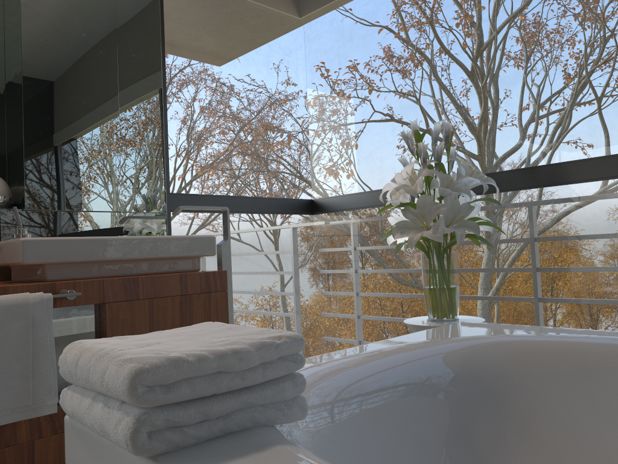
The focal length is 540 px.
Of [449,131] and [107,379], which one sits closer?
[107,379]

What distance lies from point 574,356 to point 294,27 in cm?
862

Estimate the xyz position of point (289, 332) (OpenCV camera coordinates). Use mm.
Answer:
(-33, 175, 887)

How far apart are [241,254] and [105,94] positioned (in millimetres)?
5907

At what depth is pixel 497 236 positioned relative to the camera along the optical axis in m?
15.0

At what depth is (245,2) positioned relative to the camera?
8337 mm

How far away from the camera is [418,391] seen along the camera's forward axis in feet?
4.30

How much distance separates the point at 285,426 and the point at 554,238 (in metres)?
5.33

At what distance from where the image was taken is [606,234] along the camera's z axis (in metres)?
5.06

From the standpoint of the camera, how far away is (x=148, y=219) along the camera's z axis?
2468 mm

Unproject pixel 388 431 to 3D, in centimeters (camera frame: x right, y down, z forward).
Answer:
(18, 46, 121)

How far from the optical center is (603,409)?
131cm

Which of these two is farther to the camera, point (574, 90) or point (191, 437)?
point (574, 90)

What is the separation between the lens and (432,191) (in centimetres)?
215

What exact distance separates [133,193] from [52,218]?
37 centimetres

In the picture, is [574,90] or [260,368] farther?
[574,90]

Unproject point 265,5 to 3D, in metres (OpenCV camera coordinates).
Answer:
(-0.25, -1.26, 3.06)

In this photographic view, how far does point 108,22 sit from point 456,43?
3263 millimetres

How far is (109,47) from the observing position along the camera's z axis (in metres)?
2.37

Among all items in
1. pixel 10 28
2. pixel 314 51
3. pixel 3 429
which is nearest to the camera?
pixel 3 429

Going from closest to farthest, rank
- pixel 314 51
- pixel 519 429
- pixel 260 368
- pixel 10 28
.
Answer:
pixel 260 368 < pixel 519 429 < pixel 10 28 < pixel 314 51

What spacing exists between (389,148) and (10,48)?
11.9ft

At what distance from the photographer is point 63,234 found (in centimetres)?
220
